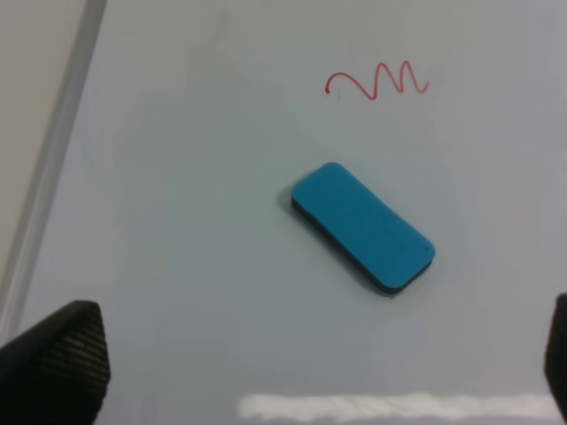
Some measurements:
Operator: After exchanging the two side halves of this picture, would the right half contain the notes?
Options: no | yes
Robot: no
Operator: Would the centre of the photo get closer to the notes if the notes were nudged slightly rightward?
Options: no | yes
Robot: no
